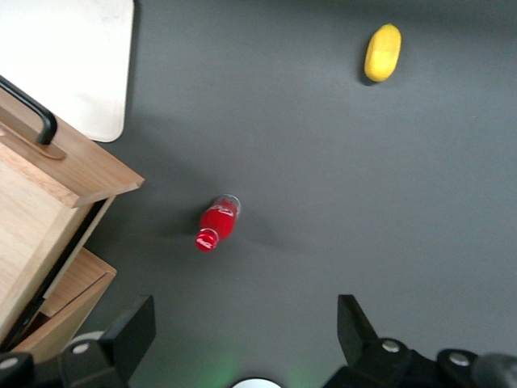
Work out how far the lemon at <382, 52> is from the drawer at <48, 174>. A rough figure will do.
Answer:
My estimate is 19 in.
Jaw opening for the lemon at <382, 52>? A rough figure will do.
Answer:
It's about 2 in across.
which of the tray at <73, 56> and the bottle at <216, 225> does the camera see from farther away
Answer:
It's the tray.
